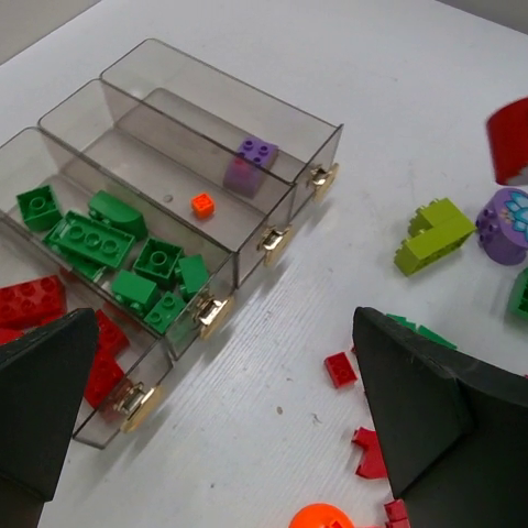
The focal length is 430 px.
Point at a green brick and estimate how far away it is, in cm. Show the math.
Location: (41, 213)
Opposite edges: (33, 189), (46, 229)
Size in the image = √((46 - 33)² + (229 - 189)²) = 42 px
Physical size ≈ 3.9 cm
Distance = focal length · physical size / size in the image = 430 · 3.9 / 42 = 39.9 cm
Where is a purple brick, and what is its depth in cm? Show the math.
Location: (243, 178)
Opposite edges: (236, 158), (264, 174)
Size in the image = √((264 - 236)² + (174 - 158)²) = 32 px
Physical size ≈ 2.8 cm
Distance = focal length · physical size / size in the image = 430 · 2.8 / 32 = 37.6 cm
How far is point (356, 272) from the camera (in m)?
0.377
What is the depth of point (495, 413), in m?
0.068
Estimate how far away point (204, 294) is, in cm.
30.4
